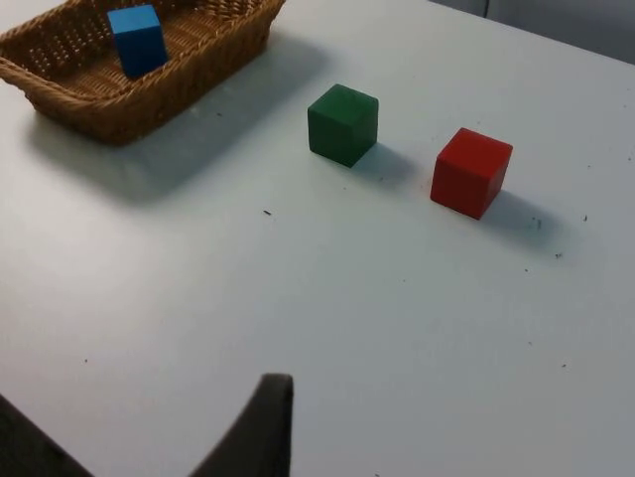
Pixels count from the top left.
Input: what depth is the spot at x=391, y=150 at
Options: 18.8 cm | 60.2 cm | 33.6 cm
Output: 60.2 cm
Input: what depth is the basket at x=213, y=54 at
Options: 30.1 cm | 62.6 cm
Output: 62.6 cm
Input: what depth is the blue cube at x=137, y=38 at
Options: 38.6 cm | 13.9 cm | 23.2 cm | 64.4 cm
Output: 64.4 cm
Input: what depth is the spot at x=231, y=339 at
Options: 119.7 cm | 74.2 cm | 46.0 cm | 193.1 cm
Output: 46.0 cm
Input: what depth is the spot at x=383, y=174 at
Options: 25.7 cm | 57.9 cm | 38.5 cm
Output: 57.9 cm
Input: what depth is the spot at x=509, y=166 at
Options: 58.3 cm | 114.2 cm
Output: 58.3 cm
